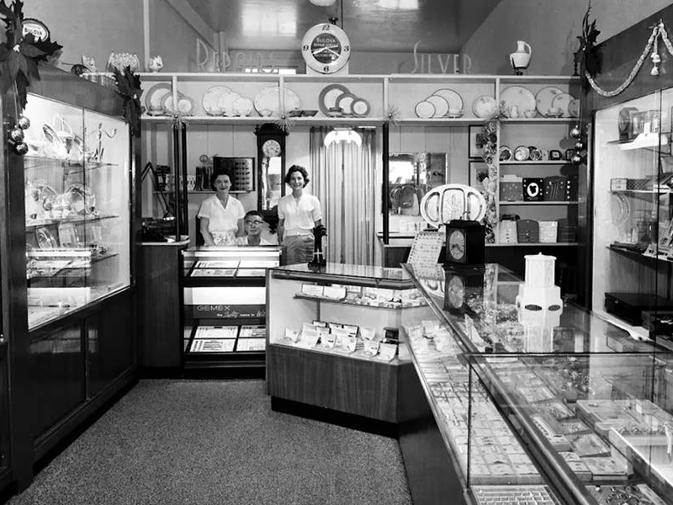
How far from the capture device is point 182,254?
558 centimetres

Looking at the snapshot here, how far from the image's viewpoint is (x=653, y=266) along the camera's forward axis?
15.0ft

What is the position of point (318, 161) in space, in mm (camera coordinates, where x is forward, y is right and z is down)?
(9389, -250, -1268)

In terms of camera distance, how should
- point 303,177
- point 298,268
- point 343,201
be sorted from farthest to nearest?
point 343,201
point 303,177
point 298,268

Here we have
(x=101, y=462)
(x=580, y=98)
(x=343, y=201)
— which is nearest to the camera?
(x=101, y=462)

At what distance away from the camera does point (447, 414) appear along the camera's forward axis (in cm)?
244

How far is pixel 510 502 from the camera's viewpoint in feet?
5.52

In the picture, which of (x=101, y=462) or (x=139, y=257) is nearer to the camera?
(x=101, y=462)

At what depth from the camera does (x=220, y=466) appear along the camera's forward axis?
12.2ft

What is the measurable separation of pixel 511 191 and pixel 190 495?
169 inches

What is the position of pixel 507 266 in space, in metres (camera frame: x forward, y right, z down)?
(6.31, 1.61, 0.13)

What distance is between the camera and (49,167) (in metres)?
4.17

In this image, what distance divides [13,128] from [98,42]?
338cm

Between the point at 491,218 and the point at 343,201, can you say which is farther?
the point at 343,201

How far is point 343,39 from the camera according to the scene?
6367 mm

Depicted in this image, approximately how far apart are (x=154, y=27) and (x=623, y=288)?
608 centimetres

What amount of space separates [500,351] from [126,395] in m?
3.96

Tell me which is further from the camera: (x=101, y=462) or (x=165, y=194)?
(x=165, y=194)

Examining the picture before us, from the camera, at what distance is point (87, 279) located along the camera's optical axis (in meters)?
4.72

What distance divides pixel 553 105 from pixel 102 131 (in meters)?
3.90

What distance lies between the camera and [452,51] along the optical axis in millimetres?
12446

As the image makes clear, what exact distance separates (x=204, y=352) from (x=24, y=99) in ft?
9.01

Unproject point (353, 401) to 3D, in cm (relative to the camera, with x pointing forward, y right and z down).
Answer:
(420, 11, 92)
